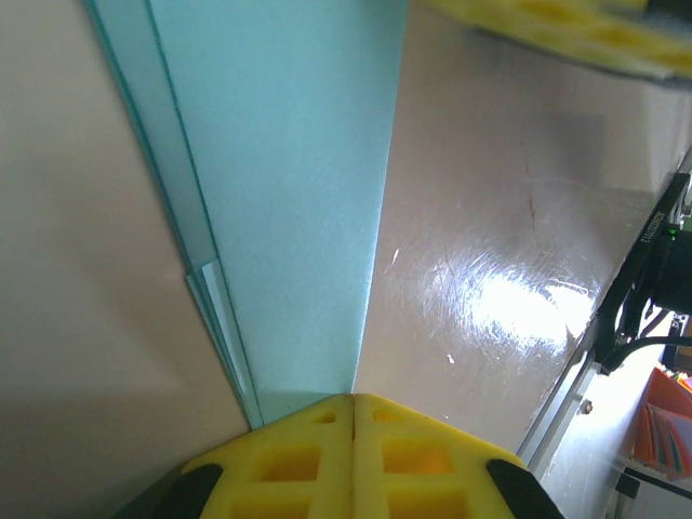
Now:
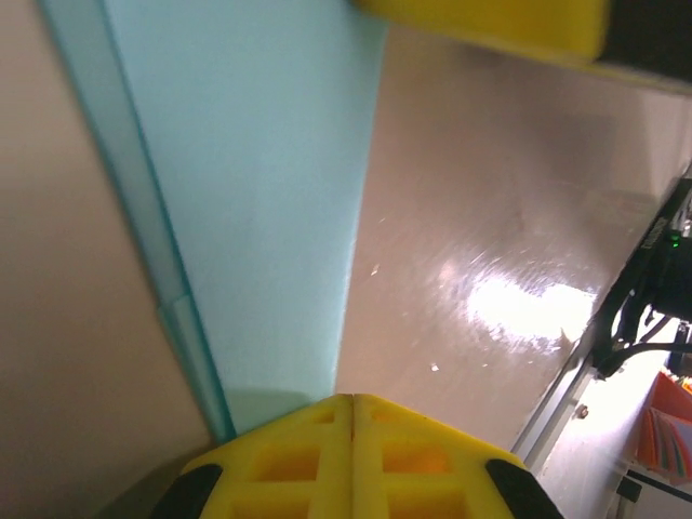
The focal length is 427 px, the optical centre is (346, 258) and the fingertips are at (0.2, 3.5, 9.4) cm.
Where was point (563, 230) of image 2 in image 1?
[569, 224]
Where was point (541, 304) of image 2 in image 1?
[548, 297]
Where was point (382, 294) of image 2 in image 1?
[402, 282]
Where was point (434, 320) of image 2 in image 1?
[450, 311]
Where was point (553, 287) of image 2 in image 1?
[559, 279]
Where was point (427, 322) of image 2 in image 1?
[444, 313]
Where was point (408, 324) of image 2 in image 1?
[426, 315]
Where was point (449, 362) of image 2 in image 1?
[464, 354]
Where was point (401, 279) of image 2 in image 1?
[420, 265]
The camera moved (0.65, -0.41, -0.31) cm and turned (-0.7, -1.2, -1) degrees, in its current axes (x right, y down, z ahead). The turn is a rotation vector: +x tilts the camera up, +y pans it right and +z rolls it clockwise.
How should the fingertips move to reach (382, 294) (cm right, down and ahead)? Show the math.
In image 1: (402, 282)
Lens distortion: small
Corrected for the turn = (402, 282) rotated by (0.7, 1.2, 1) degrees = (411, 278)
Parallax in x = 411 − 382 = 29 px
Pixels from centre = 411 − 346 = 65 px
Depth = (focal length × move right − pixels from centre × move ahead) ÷ parallax = (427 × 0.65 − 65 × (-0.31)) ÷ 29 = (277.55 − (-20.15)) ÷ 29 = 297.7 ÷ 29 = 10.3 cm
Right of the camera = (x − centre x) × depth ÷ focal length = (382 − 346) × 10.3 ÷ 427 = 0.9 cm
Down from the camera = (y − centre y) × depth ÷ focal length = (294 − 258) × 10.3 ÷ 427 = 0.9 cm
From the fingertips = (right, down, depth) − fingertips = (0.9, 0.9, 10.3) − (0.2, 3.5, 9.4) = (0.7, -2.6, 0.9) cm
Between the fingers? no
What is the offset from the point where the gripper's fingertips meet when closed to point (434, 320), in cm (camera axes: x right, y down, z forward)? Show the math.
In image 1: (450, 311)
Lens distortion: small
Corrected for the turn = (450, 311) rotated by (0.7, 1.2, 1) degrees = (458, 308)
Parallax in x = 458 − 434 = 24 px
Pixels from centre = 458 − 346 = 112 px
Depth = (focal length × move right − pixels from centre × move ahead) ÷ parallax = (427 × 0.65 − 112 × (-0.31)) ÷ 24 = (277.55 − (-34.72)) ÷ 24 = 312.27 ÷ 24 = 13.0 cm
Right of the camera = (x − centre x) × depth ÷ focal length = (434 − 346) × 13.0 ÷ 427 = 2.7 cm
Down from the camera = (y − centre y) × depth ÷ focal length = (320 − 258) × 13.0 ÷ 427 = 1.9 cm
From the fingertips = (right, down, depth) − fingertips = (2.7, 1.9, 13.0) − (0.2, 3.5, 9.4) = (2.5, -1.6, 3.6) cm
Between the fingers? no
